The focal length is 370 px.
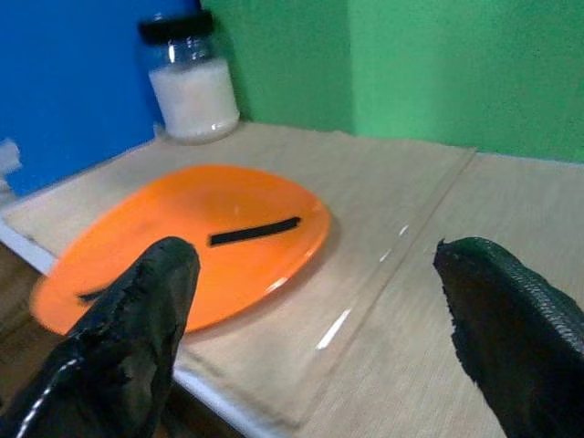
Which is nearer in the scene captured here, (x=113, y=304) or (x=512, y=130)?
(x=113, y=304)

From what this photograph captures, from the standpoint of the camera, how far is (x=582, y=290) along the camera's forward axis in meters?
0.24

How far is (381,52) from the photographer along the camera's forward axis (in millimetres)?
407

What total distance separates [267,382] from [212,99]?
40.5 centimetres

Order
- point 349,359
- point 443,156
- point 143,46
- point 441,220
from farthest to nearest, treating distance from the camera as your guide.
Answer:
point 143,46
point 443,156
point 441,220
point 349,359

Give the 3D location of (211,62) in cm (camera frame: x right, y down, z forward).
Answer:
(-11.0, -20.8, 50.3)

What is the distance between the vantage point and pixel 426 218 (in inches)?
12.82

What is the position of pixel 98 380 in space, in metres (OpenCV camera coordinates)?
(-0.031, 0.026, 0.059)

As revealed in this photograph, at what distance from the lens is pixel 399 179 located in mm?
383

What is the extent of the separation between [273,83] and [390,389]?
0.43 m

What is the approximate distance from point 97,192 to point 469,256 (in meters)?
0.48

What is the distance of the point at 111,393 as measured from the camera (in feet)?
0.20

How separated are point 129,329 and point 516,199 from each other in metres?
0.35

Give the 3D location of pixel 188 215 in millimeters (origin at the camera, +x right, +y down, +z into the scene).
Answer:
(-104, 1, 373)

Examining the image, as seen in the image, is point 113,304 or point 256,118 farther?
point 256,118

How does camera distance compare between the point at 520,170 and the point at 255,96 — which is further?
the point at 255,96

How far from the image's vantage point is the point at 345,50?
431 millimetres

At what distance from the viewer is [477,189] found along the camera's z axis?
0.35 m

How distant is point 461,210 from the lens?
1.075 ft

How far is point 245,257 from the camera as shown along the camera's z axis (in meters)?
0.31

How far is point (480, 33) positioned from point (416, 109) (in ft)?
0.31

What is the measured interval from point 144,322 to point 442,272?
0.243 ft

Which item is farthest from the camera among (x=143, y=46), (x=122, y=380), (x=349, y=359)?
(x=143, y=46)
